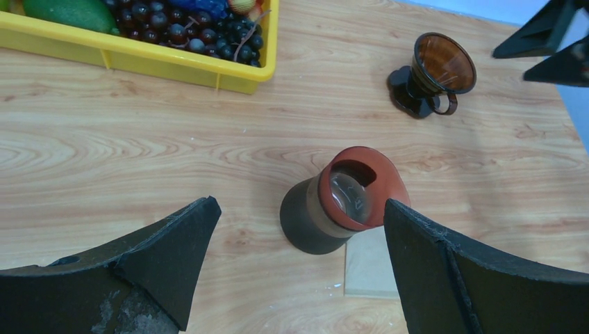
Euclidean distance to the yellow tray located at [31, 35] from fingertips	350 mm
